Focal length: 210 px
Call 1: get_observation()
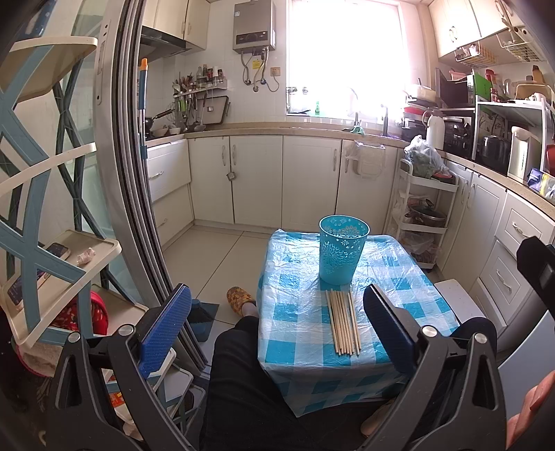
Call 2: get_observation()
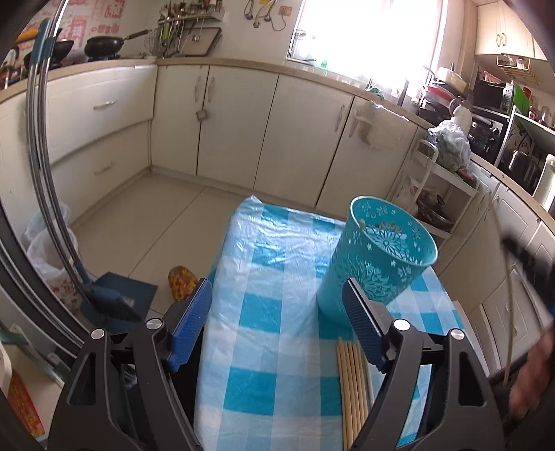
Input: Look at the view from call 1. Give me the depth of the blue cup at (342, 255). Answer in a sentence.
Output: From the lens, the blue cup at (342, 255) is about 19.3 in away.
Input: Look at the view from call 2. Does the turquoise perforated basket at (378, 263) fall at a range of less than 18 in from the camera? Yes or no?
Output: yes
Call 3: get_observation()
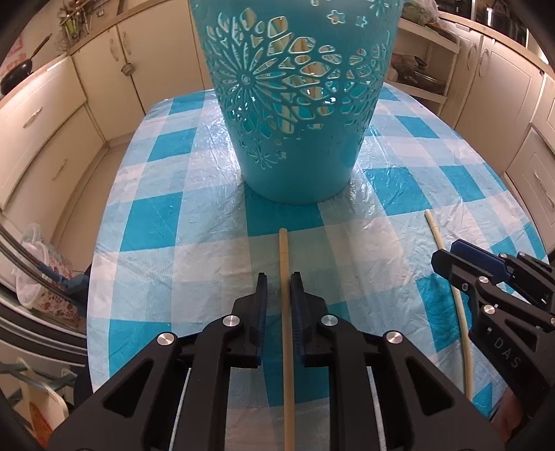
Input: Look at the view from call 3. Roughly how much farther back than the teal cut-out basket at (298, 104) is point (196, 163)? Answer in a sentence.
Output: Measured from the camera, point (196, 163) sits behind the teal cut-out basket at (298, 104) by 4.2 in.
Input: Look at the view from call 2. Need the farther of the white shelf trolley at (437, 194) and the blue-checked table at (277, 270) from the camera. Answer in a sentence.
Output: Between the white shelf trolley at (437, 194) and the blue-checked table at (277, 270), the more distant from the lens is the white shelf trolley.
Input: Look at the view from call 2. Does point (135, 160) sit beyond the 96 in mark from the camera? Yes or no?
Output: no
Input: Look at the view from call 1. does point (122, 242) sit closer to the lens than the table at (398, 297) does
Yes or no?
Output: yes
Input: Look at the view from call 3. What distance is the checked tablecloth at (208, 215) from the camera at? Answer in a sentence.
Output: The distance between the lens and the checked tablecloth at (208, 215) is 6.3 in.
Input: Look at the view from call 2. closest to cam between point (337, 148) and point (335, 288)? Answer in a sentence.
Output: Between point (337, 148) and point (335, 288), the one that comes first in depth is point (335, 288).
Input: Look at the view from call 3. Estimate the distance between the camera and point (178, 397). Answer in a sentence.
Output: From the look of it, point (178, 397) is 2.1 in from the camera.
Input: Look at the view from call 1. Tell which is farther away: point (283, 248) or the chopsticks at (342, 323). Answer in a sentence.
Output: Of point (283, 248) and the chopsticks at (342, 323), the one with the larger depth is point (283, 248).
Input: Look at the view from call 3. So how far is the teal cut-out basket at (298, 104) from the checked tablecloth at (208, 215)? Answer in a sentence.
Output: Between the teal cut-out basket at (298, 104) and the checked tablecloth at (208, 215), the distance is 4.2 in.
